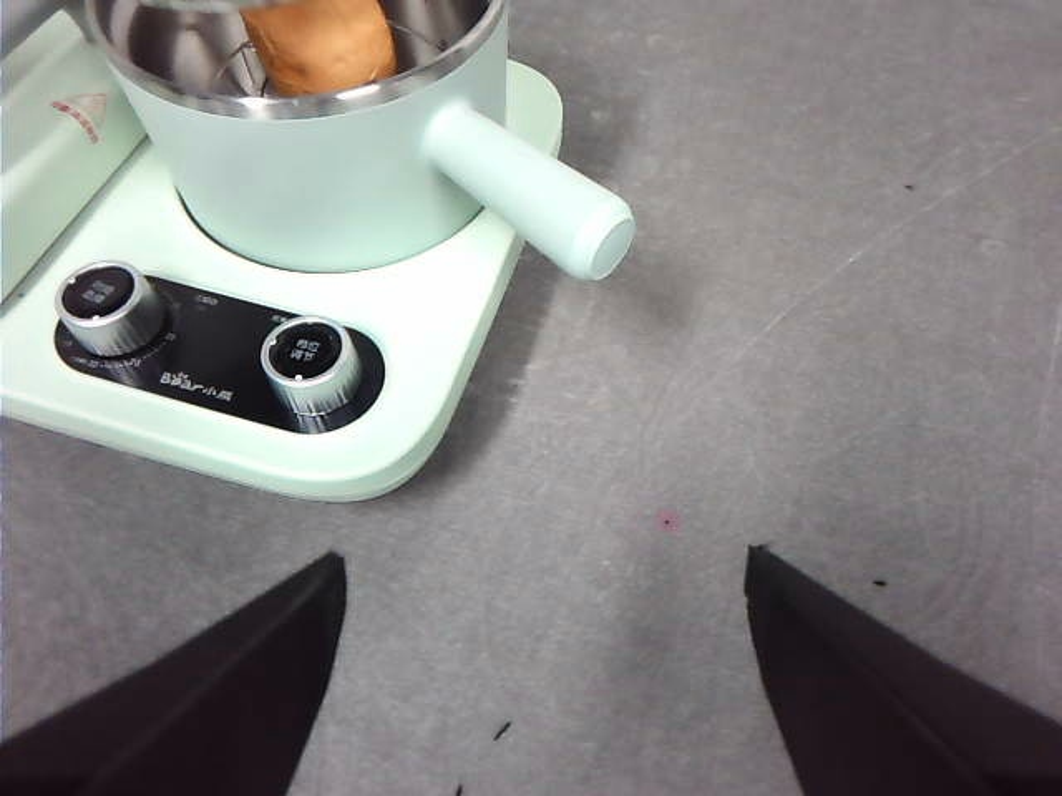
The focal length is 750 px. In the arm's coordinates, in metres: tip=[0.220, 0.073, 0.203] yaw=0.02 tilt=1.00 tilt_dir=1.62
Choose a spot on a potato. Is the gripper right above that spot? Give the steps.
Potato: at (324, 42)
Where the gripper would land: (562, 775)
Gap right in the picture: about -0.090 m
Gap up in the picture: about 0.236 m
Picture right, in the arm's axes = (cos(yaw), sin(yaw)) = (cos(0.02), sin(0.02)) = (1.000, 0.020)
Picture up, in the arm's axes = (-sin(yaw), cos(yaw)) = (-0.020, 1.000)
Move = gap right * picture right + gap up * picture up = -0.090 * (1.000, 0.020) + 0.236 * (-0.020, 1.000) = (-0.095, 0.234) m
Target = tip + move = (0.220, 0.073) + (-0.095, 0.234) = (0.125, 0.307) m
Distance to move = sqrt((-0.095)^2 + 0.234^2) = 0.253 m
Lined up (within 0.02 m)? 0.253 >= 0.02, so no
